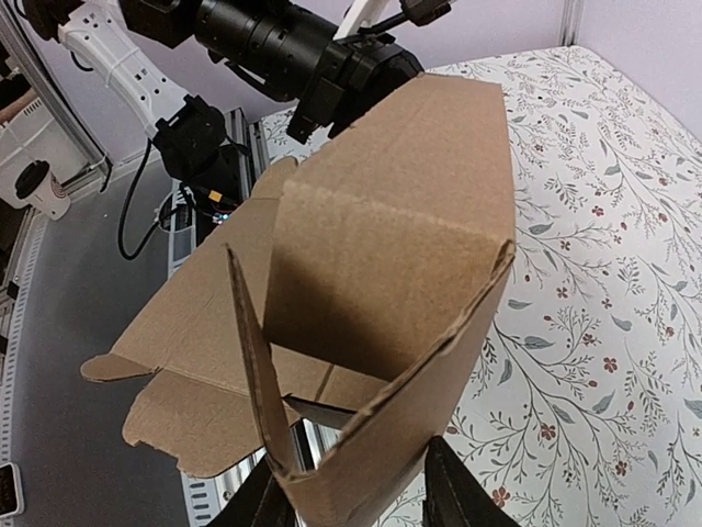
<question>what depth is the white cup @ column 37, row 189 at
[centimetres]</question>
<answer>It's about 50.9 cm away.</answer>
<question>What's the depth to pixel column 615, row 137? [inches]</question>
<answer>About 18.1 in.</answer>
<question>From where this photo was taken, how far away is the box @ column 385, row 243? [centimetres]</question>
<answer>I'd estimate 7.4 cm.</answer>
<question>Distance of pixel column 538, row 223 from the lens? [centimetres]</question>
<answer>40.5 cm.</answer>
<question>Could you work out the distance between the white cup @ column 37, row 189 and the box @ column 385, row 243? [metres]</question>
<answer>My estimate is 0.739 m.</answer>
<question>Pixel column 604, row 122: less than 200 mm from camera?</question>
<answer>nope</answer>
